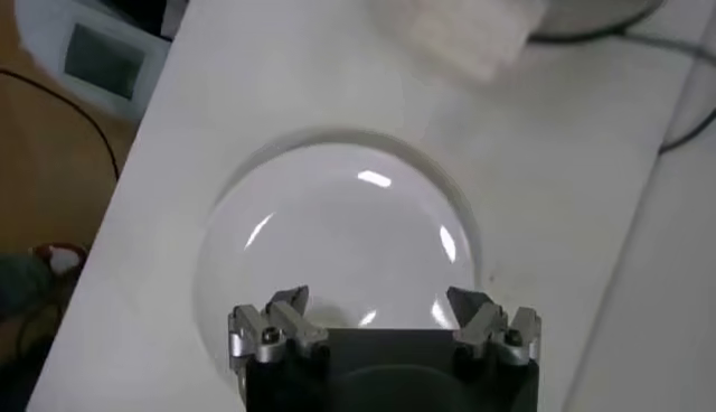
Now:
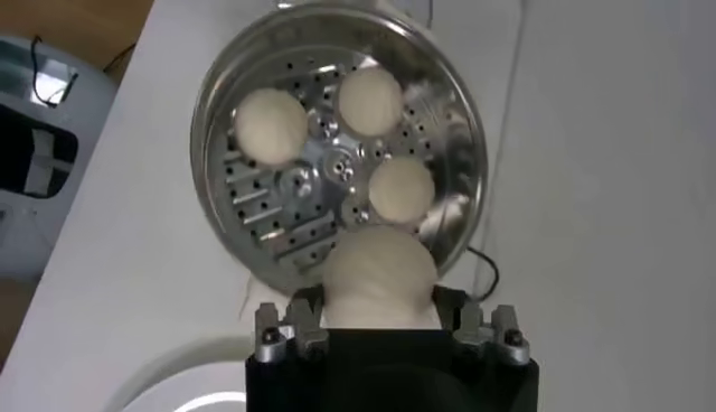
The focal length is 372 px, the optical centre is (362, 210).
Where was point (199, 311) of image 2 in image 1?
[334, 93]
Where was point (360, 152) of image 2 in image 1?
out of view
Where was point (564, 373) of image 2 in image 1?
out of view
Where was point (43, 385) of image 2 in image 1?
[179, 139]
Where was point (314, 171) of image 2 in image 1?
out of view
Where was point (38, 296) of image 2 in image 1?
[178, 46]
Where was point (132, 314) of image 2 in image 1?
[265, 82]
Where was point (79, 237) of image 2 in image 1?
out of view
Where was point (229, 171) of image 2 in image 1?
out of view
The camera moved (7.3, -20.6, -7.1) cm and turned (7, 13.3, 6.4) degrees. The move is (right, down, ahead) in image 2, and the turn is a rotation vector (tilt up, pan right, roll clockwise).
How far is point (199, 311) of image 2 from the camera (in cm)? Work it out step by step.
Same point in image 1: (334, 93)
Lens distortion: small
With the camera's turn undone = (334, 93) rotated by (-7, -13.3, -6.4) degrees = (235, 146)
Disparity in y = 146 - 311 = -165 px
Pixels from centre = 146 - 210 = -64 px
Depth = (focal length × move down - pixels from centre × move ahead) / disparity = (372 × (-20.6) - (-64) × (-7.1)) / (-165) = (-7663.2 - 454.4) / (-165) = -8117.6 / (-165) = 49.2 cm
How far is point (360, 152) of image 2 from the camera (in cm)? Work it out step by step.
Same point in image 1: out of view, so can't triangulate
Estimated depth ≈ 43.1 cm
